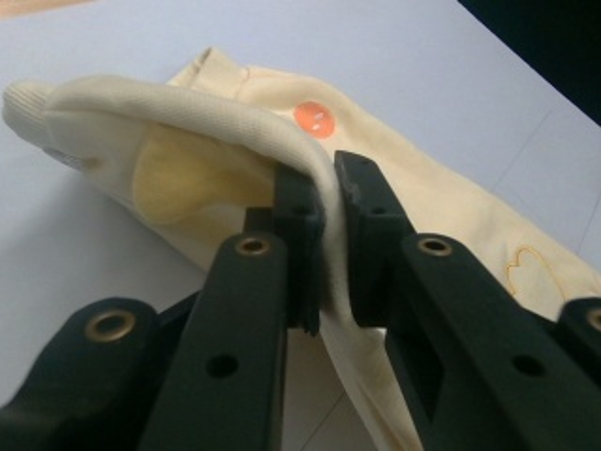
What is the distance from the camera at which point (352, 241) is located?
94 millimetres

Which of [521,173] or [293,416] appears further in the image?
[521,173]

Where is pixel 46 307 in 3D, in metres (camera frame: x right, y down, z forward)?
(-0.114, 0.036, 0.178)

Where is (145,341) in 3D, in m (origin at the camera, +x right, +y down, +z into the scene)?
(-0.023, 0.017, 0.060)

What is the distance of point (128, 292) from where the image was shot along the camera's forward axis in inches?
7.67

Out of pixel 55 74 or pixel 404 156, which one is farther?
pixel 404 156

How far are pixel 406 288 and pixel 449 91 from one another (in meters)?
0.39

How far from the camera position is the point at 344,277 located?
0.10 meters

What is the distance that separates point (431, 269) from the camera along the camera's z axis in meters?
0.07

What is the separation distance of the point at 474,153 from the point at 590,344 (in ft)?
1.13

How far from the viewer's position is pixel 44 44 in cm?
24.7

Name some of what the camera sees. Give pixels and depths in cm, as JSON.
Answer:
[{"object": "fabric", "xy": [205, 123], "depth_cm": 10.8}]

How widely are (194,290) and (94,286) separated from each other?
0.05 m

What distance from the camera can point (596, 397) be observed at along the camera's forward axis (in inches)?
1.91

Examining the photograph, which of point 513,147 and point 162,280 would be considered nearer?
point 162,280

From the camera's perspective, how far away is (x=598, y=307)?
0.219 ft

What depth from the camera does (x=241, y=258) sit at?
77 mm

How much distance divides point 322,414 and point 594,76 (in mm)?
946
